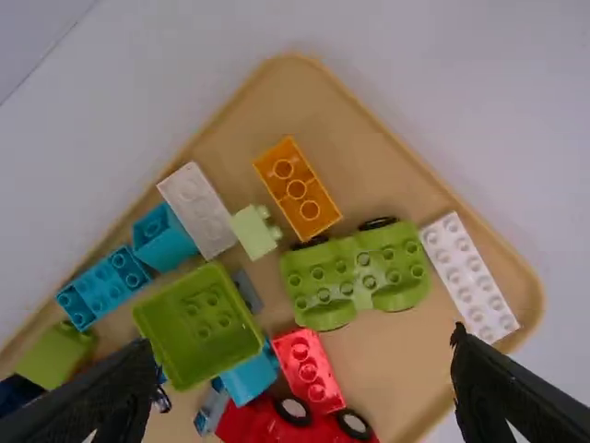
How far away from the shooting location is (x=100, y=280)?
246mm

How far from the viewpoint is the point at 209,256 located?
9.80 inches

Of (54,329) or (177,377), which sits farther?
(54,329)

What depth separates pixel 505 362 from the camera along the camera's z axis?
0.250ft

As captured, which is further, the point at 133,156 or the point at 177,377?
the point at 133,156

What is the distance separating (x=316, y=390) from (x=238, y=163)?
0.17m

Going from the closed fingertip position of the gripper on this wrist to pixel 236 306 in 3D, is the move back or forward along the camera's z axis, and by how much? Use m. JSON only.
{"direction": "forward", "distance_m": 0.144}

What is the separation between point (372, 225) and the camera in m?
0.24

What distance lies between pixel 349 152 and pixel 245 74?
0.310 feet

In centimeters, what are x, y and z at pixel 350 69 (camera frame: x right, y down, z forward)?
(3.4, -11.1, 25.7)

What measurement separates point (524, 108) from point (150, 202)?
278mm

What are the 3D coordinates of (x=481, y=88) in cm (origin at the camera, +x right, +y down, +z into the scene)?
(12.8, -9.8, 25.6)

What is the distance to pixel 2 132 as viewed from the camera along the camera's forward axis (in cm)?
26.9

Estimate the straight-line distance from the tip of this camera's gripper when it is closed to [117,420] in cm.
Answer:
4.6

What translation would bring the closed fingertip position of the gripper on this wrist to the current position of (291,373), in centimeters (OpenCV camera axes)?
(-0.8, 7.1, 16.2)

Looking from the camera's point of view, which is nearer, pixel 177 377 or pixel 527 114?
pixel 177 377

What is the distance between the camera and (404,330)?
0.867ft

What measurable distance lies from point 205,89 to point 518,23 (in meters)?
0.23

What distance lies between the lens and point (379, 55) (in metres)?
0.26

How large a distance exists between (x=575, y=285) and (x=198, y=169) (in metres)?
0.28

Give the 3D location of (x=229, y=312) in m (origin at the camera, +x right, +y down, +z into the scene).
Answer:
(-0.050, 0.059, 0.243)

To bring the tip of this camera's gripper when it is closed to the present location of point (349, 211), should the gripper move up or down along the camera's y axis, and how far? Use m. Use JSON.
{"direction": "up", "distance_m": 0.044}

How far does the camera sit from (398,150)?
255mm

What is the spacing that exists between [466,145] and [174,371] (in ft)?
0.82

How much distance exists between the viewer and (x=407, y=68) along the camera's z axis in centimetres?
25.6
